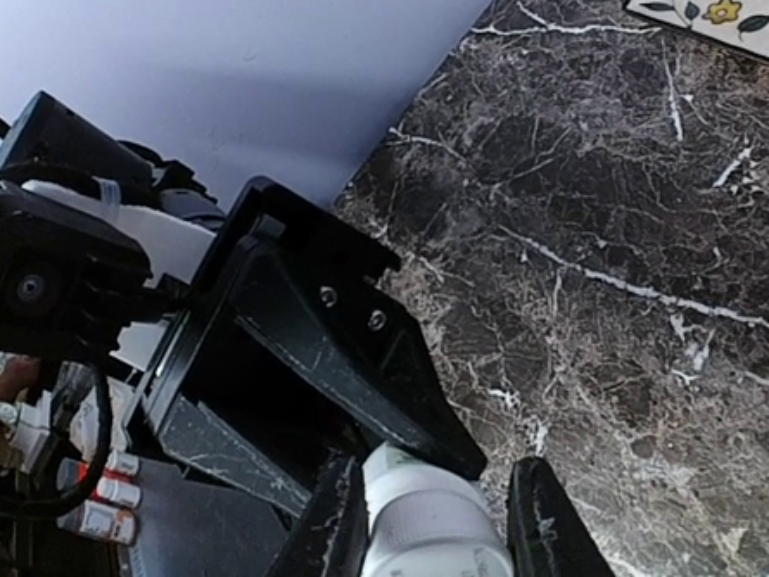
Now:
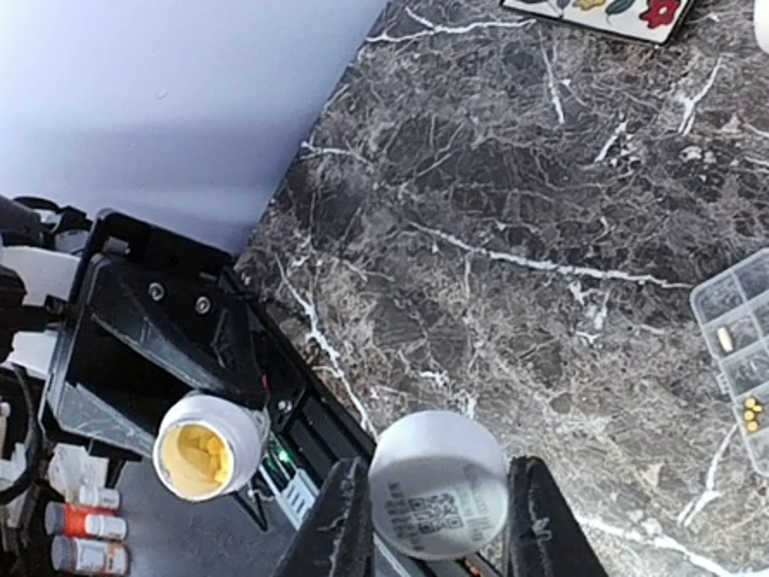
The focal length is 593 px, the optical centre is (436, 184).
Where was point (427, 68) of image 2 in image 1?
[536, 66]
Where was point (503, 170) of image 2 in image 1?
[610, 183]
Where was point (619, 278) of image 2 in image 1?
[727, 317]
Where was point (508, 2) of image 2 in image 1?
[632, 6]
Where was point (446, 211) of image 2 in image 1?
[541, 219]
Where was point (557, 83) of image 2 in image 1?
[678, 98]
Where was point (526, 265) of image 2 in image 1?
[624, 288]
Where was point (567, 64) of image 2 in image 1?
[691, 79]
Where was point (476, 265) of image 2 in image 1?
[568, 281]
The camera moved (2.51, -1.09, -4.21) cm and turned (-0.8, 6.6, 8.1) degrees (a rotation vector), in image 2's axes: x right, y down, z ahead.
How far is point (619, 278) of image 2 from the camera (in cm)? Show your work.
Match in image 1: (727, 317)
Lens distortion: too large to triangulate
Depth by eye ≈ 40.1 cm
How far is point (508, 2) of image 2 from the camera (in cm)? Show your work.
Match in image 1: (632, 6)
Lens distortion: too large to triangulate
Depth by eye ≈ 57.7 cm
